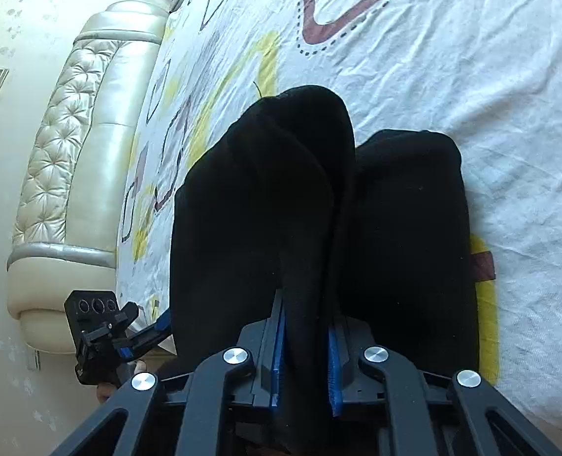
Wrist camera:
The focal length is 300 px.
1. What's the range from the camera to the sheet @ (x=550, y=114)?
3.4 inches
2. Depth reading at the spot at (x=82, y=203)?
43.5 inches
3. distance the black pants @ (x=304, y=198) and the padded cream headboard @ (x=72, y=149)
58.4 inches
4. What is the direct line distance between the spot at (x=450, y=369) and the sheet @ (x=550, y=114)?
4.7 inches
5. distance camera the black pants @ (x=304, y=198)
4.2 inches
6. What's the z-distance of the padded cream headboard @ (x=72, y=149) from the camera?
45.1 inches
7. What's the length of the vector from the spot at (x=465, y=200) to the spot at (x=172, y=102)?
31.1 inches
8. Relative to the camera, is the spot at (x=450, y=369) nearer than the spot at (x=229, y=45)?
yes
